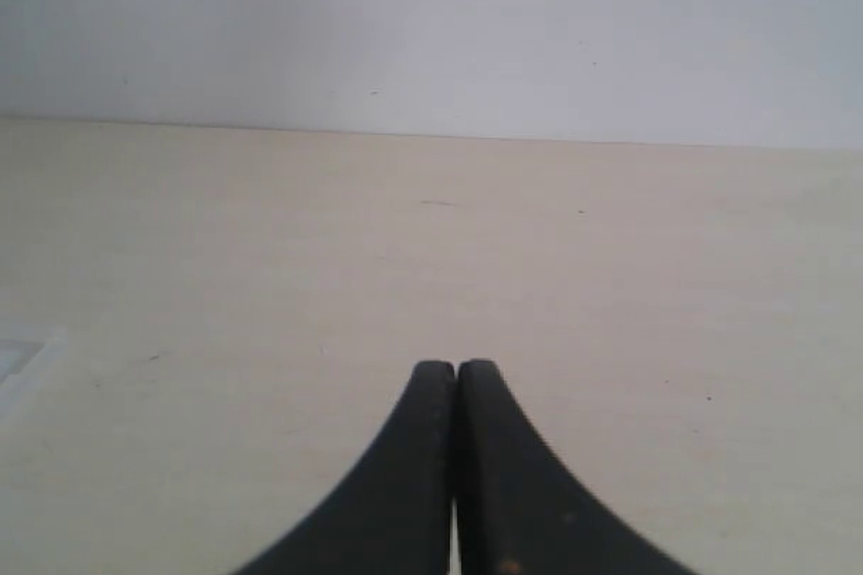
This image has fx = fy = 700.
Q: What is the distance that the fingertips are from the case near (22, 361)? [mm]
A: 387 millimeters.
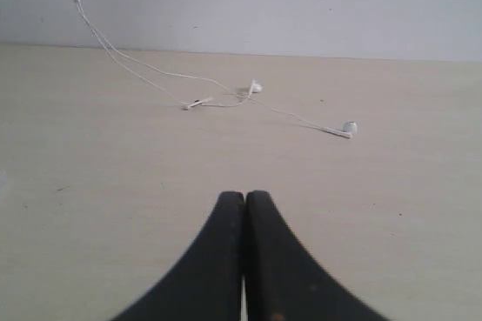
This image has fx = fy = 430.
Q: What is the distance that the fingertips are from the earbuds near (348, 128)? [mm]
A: 416 millimeters.
